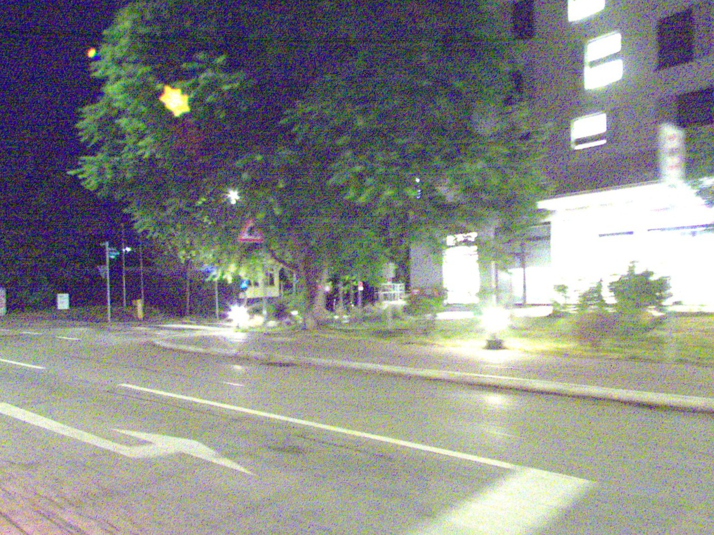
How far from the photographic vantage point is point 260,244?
48.7ft

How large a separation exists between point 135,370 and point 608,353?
8.52 m

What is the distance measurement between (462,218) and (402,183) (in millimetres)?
4296

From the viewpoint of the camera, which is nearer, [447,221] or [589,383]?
[589,383]

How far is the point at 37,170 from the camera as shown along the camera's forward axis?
3315 cm

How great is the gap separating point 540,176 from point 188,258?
86.9 feet

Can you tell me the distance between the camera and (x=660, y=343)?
10.9m

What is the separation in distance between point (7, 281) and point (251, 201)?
84.7 feet

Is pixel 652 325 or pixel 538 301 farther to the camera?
pixel 538 301

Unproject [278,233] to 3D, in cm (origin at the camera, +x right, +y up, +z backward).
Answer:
(-209, 85, -1426)

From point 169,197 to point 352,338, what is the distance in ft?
19.7

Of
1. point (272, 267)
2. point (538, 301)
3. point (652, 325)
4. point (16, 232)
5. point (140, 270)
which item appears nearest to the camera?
point (652, 325)

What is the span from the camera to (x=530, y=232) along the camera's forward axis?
1435cm

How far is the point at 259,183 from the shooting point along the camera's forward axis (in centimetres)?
1191

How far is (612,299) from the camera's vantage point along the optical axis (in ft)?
39.5

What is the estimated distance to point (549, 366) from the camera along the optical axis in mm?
8474

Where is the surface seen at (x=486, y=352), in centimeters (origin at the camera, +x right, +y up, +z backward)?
(245, -157, -1008)

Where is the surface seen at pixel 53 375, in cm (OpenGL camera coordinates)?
(-532, -185, -934)

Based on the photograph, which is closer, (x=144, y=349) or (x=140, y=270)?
(x=144, y=349)

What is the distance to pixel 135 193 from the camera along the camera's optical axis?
1349cm

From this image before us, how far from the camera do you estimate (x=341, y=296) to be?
19.0 meters

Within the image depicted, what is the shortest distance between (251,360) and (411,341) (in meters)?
3.67

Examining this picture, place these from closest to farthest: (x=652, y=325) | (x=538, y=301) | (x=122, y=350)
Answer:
1. (x=652, y=325)
2. (x=122, y=350)
3. (x=538, y=301)
